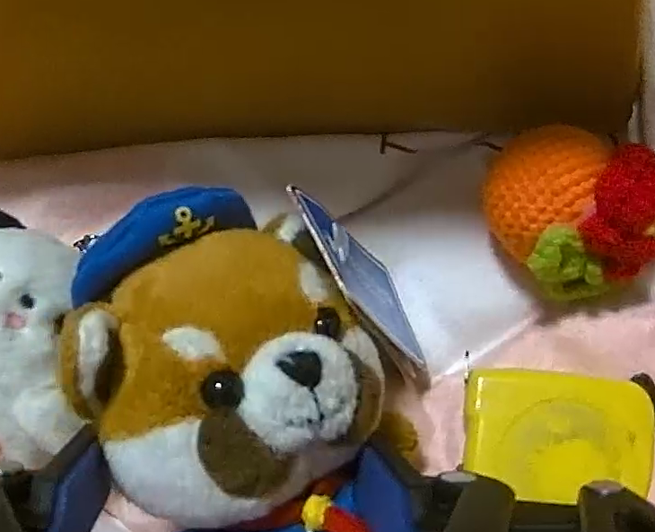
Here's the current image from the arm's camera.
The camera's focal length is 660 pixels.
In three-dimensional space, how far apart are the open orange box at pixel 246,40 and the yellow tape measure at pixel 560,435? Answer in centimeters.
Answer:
13.8 centimeters.
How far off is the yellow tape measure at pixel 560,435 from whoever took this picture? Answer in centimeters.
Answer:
16.4 centimeters.
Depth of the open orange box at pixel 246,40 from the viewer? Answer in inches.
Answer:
7.2 inches.
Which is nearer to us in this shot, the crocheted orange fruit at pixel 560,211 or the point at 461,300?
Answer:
The crocheted orange fruit at pixel 560,211.
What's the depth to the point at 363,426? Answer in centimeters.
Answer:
12.4 centimeters.
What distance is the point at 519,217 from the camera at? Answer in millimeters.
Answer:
177 millimeters.
